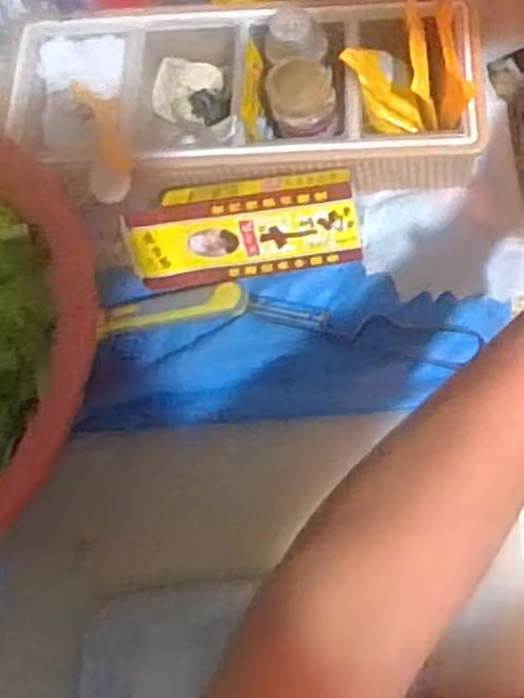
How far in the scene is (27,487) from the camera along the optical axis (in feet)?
1.59

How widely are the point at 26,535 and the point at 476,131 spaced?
35.7cm

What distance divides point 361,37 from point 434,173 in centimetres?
10.6

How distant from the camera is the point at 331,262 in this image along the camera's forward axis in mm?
551

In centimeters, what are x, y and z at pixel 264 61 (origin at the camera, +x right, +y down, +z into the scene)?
(0.1, -19.0, 53.5)

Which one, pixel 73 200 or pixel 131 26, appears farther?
pixel 131 26

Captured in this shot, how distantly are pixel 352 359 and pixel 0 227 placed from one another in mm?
240

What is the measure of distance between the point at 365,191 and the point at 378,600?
12.58 inches

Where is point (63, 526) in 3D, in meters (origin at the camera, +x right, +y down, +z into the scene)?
(-0.112, 0.099, 0.551)

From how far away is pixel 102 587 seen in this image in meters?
0.56

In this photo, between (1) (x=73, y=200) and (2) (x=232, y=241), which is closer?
(1) (x=73, y=200)

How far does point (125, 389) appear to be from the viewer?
1.829 feet

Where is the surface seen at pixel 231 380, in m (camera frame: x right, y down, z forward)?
(-0.017, 0.017, 0.559)

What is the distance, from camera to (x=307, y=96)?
0.50m

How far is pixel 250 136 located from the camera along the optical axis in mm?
531

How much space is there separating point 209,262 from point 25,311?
115mm

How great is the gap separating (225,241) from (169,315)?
6.4 cm

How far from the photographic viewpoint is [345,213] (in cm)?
52.7

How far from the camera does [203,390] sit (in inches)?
21.95

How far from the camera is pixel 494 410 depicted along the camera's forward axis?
0.34 m
